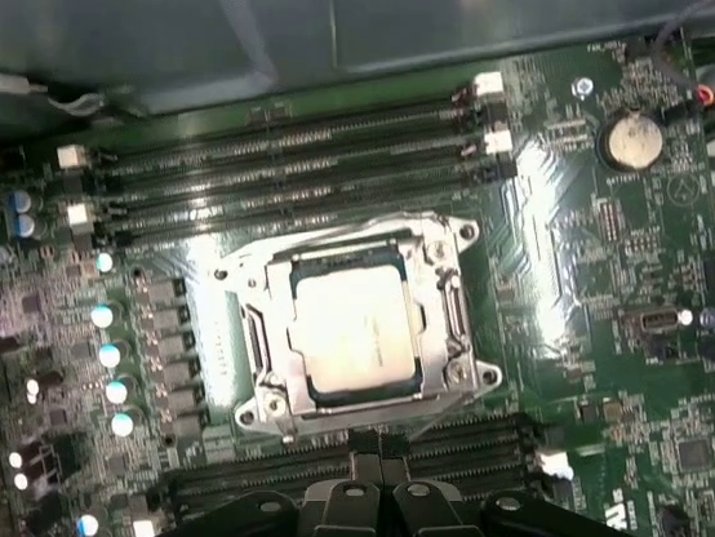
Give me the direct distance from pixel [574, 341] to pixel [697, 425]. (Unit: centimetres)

6.0

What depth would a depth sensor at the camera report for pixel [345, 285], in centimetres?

19.0

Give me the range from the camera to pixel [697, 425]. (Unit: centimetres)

20.3

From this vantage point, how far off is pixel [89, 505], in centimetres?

20.1

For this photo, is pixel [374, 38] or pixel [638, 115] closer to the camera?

pixel [374, 38]

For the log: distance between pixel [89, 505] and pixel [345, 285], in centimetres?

13.5

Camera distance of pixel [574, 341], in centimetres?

20.0

